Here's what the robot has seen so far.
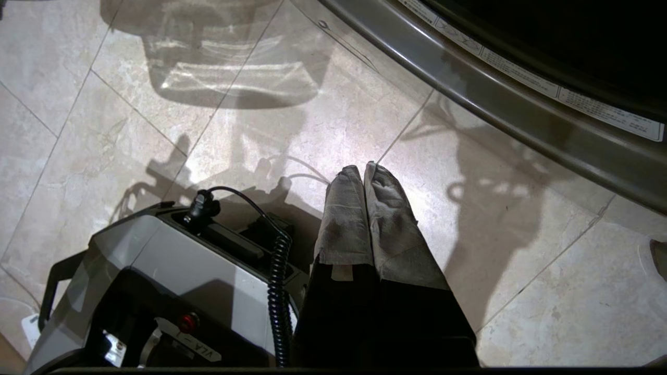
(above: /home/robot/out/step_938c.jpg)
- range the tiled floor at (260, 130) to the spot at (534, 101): 53.3 cm
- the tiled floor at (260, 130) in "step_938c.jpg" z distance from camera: 70.2 cm
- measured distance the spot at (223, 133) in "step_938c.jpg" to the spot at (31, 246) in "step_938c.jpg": 76.2 cm
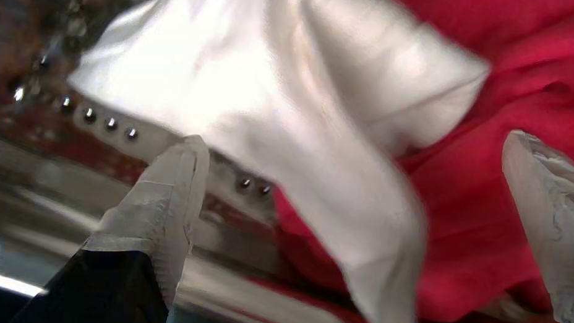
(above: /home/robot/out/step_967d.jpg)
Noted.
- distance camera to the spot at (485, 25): 19.4 cm
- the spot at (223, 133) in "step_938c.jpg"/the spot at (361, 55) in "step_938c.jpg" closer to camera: The spot at (361, 55) in "step_938c.jpg"
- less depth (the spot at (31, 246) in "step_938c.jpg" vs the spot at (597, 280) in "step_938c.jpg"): The spot at (597, 280) in "step_938c.jpg"
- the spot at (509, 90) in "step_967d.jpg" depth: 17.6 cm
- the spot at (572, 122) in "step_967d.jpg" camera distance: 17.0 cm
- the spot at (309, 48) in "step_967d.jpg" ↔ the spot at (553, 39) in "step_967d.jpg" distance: 12.4 cm
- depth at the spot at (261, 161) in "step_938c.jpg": 71.0 cm
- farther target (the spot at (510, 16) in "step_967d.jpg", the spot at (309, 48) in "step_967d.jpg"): The spot at (510, 16) in "step_967d.jpg"
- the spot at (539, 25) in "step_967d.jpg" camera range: 18.9 cm
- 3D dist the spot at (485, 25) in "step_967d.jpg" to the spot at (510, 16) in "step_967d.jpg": 1.3 cm
